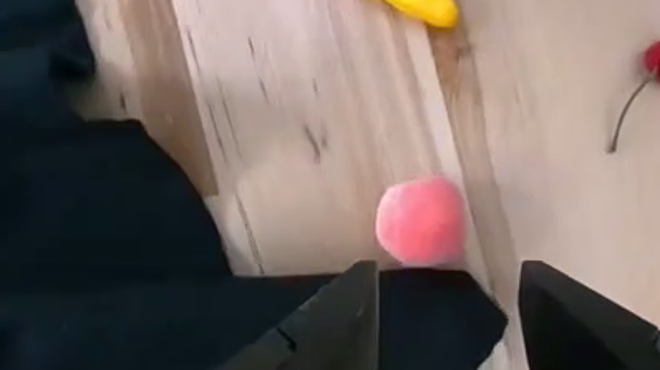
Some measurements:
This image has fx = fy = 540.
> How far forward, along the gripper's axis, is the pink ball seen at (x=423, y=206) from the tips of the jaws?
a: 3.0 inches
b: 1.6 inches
a
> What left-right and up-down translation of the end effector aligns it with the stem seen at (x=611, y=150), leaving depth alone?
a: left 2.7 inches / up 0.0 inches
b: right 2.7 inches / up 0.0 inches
b
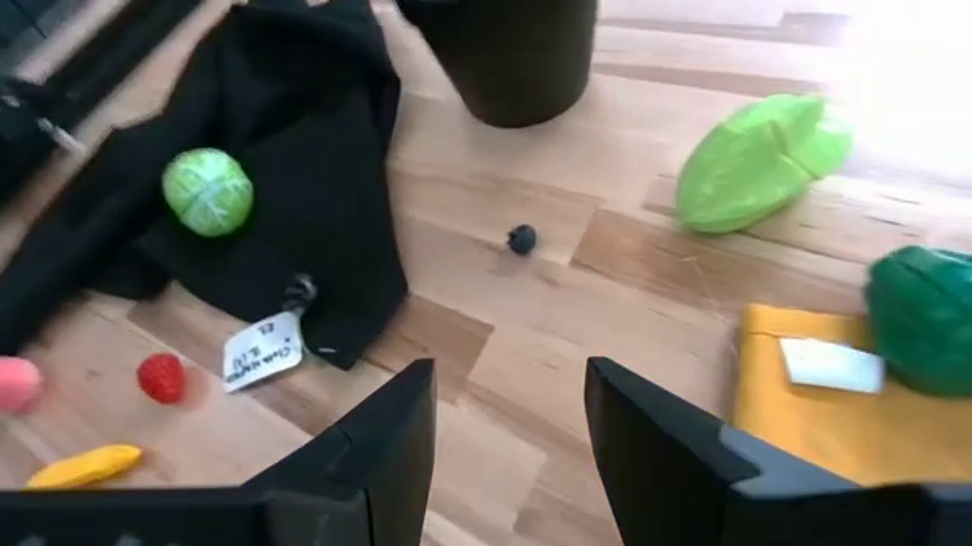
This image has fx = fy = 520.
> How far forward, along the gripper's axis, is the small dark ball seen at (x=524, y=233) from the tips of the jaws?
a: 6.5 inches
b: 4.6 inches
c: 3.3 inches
a
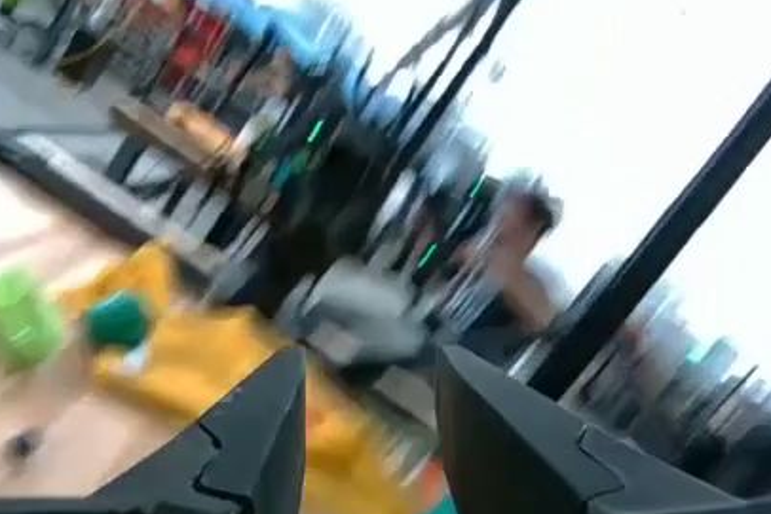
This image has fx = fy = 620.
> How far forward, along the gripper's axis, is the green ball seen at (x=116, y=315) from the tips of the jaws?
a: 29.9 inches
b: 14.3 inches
b
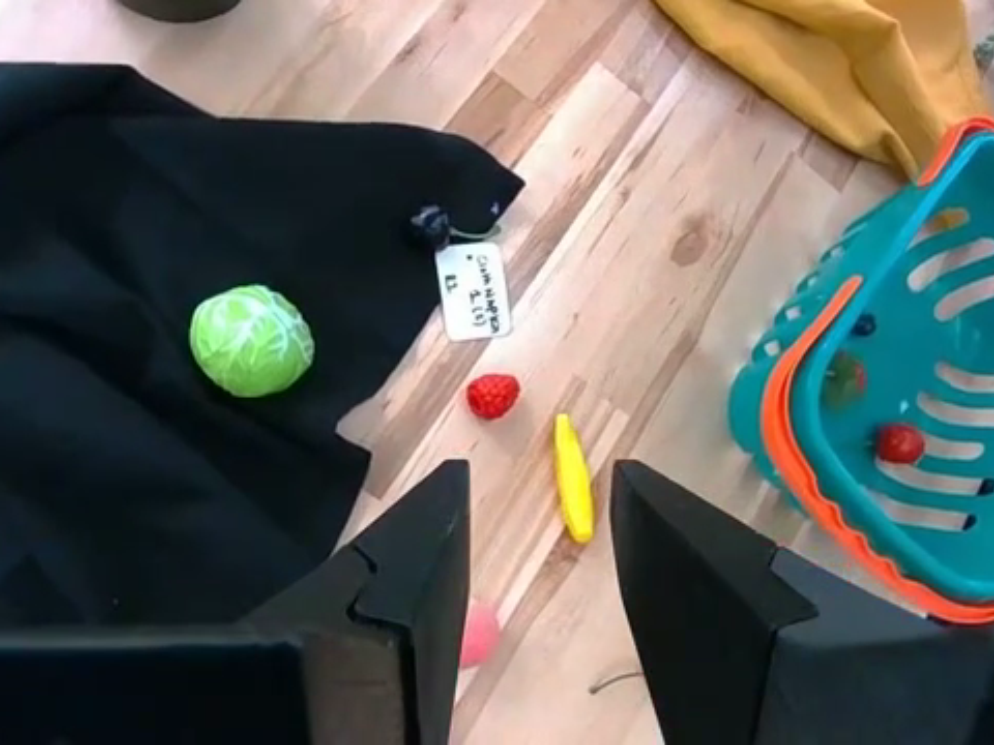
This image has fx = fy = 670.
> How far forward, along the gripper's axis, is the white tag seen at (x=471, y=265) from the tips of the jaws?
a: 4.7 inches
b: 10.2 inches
b
